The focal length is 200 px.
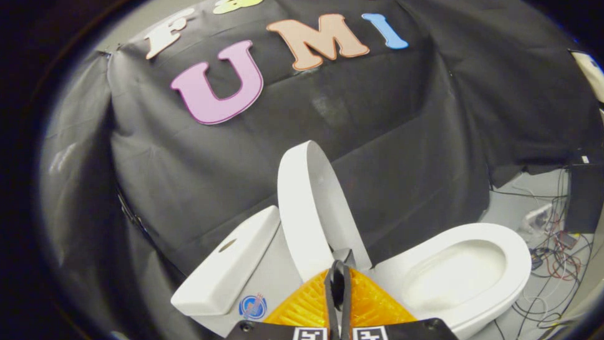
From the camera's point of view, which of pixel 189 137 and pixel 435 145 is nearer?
pixel 189 137

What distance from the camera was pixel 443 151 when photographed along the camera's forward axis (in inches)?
29.75

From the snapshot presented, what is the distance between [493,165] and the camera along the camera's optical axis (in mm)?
861

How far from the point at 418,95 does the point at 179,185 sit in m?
0.998

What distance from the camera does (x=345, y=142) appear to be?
0.667 meters

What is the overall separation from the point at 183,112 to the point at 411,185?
2.854 ft

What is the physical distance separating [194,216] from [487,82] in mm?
1545

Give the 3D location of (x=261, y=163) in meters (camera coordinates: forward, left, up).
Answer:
(0.605, 0.123, 0.025)

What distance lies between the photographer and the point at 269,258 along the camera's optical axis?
0.293 meters

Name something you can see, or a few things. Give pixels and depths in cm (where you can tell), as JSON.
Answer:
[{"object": "round blue sticker", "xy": [253, 307], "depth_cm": 18.9}, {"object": "white tank", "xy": [226, 265]}]

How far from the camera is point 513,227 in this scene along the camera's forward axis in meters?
0.525

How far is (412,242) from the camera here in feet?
2.263

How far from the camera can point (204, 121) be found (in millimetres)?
565

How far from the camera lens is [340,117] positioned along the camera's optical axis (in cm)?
66.2

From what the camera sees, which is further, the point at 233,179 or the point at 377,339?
the point at 233,179

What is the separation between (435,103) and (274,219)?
91.2 centimetres

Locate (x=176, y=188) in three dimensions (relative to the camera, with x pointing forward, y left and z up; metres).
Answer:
(0.536, 0.387, -0.047)

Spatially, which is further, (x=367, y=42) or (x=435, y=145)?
(x=435, y=145)
